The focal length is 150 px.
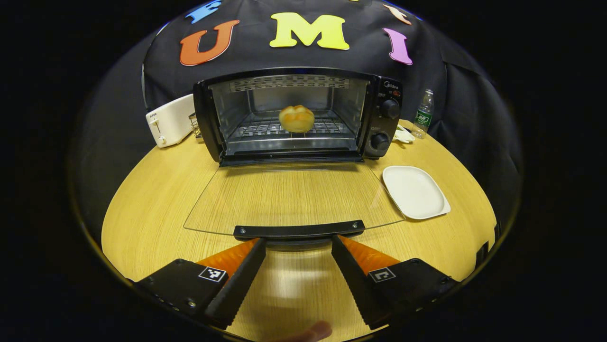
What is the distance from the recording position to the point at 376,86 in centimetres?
16.3

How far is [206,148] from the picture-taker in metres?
0.32

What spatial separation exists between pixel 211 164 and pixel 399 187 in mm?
362

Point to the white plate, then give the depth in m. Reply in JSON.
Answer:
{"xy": [414, 191], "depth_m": 0.213}

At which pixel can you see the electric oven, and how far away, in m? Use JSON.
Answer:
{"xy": [373, 101], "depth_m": 0.182}

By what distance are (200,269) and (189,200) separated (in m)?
0.19

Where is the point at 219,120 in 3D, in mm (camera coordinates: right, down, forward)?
(-137, -101, 212)

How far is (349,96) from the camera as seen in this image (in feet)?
0.78

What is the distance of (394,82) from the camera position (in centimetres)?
15.3

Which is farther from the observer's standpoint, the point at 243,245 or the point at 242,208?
the point at 242,208

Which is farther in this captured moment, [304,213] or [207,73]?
[207,73]

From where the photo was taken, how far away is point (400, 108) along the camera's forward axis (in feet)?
0.59

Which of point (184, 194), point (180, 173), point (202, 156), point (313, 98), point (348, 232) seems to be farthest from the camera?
point (313, 98)

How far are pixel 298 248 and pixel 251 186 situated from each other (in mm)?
131

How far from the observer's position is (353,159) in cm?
25.4

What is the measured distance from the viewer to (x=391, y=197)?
8.14 inches

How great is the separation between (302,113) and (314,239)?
0.685ft

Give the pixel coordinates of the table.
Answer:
(151, 190)

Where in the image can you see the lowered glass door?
(294, 197)

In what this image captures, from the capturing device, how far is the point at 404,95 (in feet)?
1.68

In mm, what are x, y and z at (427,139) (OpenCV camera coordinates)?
(443, -138, 385)
